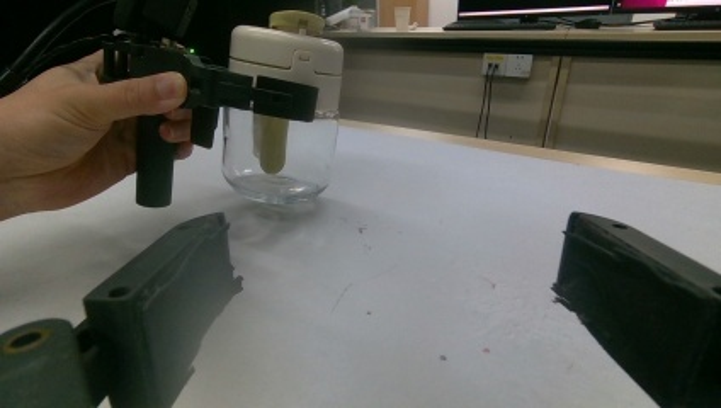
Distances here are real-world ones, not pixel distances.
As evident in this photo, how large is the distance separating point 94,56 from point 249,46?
10.0cm

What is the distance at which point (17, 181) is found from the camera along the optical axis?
0.204 metres

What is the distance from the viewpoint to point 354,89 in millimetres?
1732

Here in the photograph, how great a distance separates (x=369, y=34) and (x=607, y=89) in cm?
91.9

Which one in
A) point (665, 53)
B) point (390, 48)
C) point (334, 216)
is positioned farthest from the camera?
point (390, 48)

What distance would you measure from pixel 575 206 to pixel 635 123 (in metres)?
1.242

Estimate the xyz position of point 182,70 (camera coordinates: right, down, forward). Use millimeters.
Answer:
(-96, -73, 200)

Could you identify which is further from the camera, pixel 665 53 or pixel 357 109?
pixel 357 109

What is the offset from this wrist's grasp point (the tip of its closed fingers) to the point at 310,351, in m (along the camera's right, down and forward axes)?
(-0.033, 0.064, 0.070)

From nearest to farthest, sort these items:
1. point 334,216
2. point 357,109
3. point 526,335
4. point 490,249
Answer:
point 526,335 → point 490,249 → point 334,216 → point 357,109

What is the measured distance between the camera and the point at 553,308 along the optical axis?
0.202 meters

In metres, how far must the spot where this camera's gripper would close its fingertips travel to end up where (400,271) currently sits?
0.129

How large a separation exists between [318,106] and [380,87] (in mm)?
1492

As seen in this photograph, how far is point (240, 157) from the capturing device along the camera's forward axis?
0.265 meters

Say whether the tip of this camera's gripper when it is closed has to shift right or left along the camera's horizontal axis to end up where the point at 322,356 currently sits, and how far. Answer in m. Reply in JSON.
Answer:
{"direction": "left", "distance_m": 0.027}

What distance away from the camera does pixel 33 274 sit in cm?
24.1

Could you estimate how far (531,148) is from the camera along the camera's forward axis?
0.493m

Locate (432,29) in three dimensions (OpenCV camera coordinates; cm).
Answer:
(29.8, -70.8, 148.5)

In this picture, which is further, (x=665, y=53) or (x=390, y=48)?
(x=390, y=48)

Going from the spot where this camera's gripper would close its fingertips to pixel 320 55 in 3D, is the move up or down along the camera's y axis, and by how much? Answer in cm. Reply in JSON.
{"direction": "up", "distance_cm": 10.5}

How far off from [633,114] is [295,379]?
4.880ft

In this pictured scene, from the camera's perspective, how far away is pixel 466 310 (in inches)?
8.01

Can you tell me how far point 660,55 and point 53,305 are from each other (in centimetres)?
154.6

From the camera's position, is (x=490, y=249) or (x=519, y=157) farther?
(x=519, y=157)

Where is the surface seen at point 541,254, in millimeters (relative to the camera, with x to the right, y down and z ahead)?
(123, 33, 247)

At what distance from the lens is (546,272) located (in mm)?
230

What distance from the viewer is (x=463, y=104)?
4.951 feet
